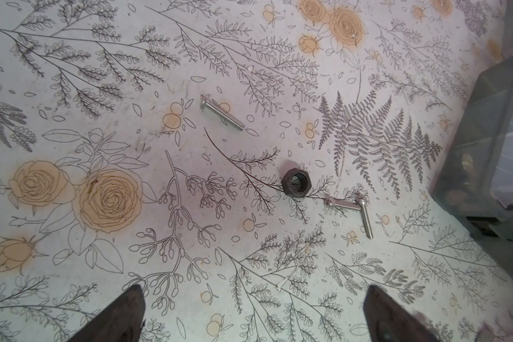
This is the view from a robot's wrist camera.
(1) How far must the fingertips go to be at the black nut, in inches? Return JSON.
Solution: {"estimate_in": 4.2}
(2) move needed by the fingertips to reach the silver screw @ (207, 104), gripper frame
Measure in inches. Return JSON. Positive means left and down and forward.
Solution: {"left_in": 1.5, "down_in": -1.9, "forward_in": 4.6}
